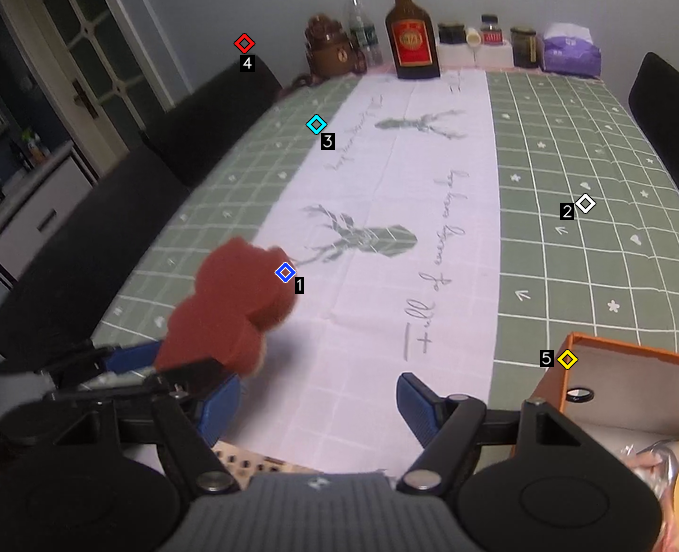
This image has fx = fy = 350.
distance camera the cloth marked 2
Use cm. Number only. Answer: 35.0
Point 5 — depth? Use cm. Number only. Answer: 14.2
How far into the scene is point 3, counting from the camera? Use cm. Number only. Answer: 63.0
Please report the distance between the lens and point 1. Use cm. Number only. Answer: 23.6
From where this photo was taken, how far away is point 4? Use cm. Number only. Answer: 86.2
